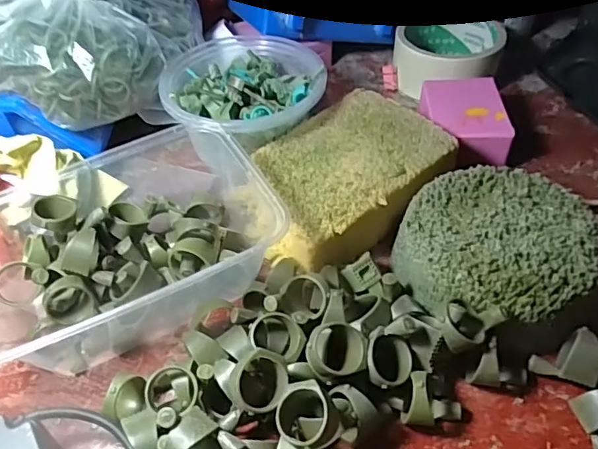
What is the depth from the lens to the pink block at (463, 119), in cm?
38.0
